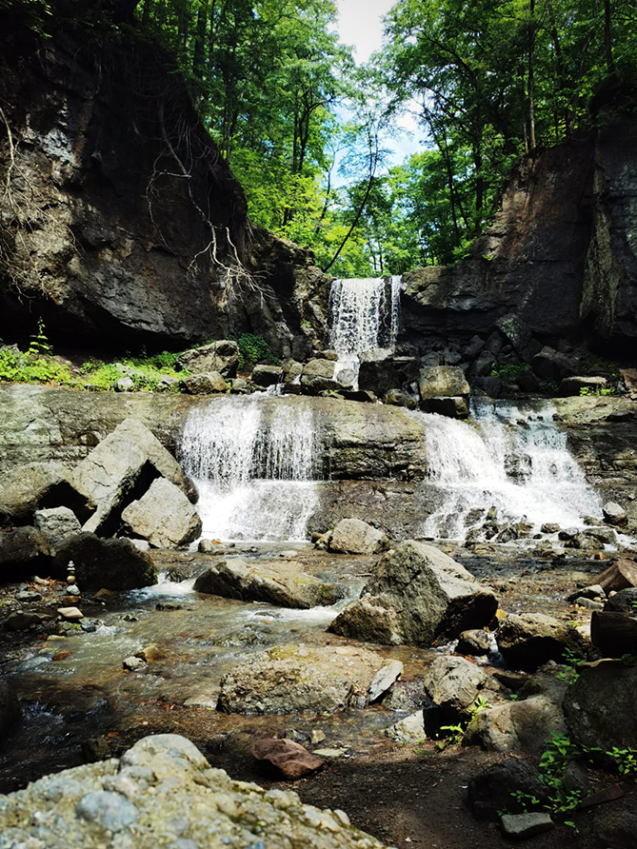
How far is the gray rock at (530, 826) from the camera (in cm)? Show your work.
Edges: (500, 827), (554, 824)
Actual size ≈ 27.4 cm
Size in the image = √((554 - 500)² + (827 - 824)²) = 54 px
Focal length ≈ 510 px
Depth = focal length · actual size / size in the image = 510 · 27.4 / 54 = 258.8 cm
